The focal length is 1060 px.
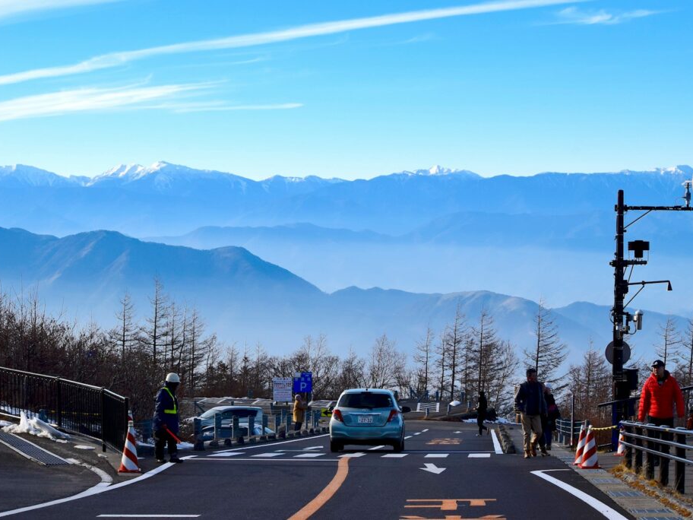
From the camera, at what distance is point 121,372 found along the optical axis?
148ft

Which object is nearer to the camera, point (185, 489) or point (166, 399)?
point (185, 489)

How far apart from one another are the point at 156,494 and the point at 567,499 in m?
5.14

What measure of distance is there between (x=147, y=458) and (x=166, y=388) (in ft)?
5.59

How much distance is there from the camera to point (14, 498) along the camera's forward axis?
41.9 feet

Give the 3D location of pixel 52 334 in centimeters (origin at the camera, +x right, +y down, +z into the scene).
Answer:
(-1136, 286, 4069)

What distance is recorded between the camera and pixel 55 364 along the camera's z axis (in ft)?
129

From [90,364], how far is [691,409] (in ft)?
85.0

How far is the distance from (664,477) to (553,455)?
862 cm

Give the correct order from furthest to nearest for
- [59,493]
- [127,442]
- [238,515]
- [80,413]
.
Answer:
[80,413] > [127,442] > [59,493] > [238,515]

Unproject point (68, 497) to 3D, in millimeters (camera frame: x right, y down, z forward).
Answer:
(-3442, 2943, 13071)

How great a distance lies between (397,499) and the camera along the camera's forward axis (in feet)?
42.0

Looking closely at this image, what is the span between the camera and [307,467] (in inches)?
718

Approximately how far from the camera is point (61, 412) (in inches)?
831

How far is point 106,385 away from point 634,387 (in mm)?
23270

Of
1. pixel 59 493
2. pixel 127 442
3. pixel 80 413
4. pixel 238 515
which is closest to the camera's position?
pixel 238 515

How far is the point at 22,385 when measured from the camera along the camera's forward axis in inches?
1011

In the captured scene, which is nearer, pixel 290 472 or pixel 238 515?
pixel 238 515

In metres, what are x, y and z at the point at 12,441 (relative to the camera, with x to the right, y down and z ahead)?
(-5.80, 3.15, 18.32)

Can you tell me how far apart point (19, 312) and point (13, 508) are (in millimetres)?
33753

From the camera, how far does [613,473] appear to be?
16447 mm

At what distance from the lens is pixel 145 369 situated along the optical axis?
156ft

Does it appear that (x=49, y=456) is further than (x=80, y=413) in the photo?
No
